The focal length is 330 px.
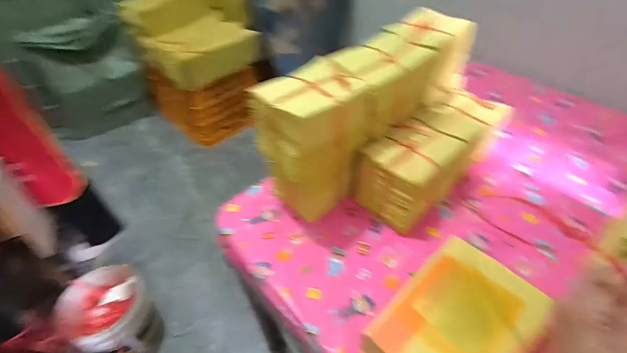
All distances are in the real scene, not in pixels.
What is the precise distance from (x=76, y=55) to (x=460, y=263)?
223.6 centimetres

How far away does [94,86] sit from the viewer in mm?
1985

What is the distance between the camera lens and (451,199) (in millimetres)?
695

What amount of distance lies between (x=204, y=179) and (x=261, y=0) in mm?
1000

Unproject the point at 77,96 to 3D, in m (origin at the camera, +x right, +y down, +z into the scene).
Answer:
(-1.485, -0.502, 2.012)

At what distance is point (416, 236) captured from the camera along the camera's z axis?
0.610m

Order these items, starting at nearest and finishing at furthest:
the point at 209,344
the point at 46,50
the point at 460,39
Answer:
the point at 460,39
the point at 209,344
the point at 46,50

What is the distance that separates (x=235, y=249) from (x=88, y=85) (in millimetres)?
1964

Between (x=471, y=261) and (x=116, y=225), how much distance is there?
1502 millimetres

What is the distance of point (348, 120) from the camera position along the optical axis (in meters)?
0.550

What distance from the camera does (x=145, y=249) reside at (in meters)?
1.568

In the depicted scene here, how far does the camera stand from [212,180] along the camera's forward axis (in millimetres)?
1792

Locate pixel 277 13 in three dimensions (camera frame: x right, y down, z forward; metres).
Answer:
(-0.134, -0.599, 1.209)

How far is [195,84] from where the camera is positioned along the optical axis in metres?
1.776

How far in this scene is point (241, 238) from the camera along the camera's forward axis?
61.8cm

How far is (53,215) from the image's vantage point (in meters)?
1.174

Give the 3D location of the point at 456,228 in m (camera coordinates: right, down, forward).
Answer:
(0.280, 0.102, 0.648)

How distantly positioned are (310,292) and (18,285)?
4.554 ft

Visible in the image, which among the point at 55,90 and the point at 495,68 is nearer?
the point at 495,68

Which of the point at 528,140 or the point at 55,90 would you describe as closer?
the point at 528,140

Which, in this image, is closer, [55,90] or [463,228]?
[463,228]

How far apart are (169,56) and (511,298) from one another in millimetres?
1819

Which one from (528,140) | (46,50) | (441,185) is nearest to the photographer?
(441,185)
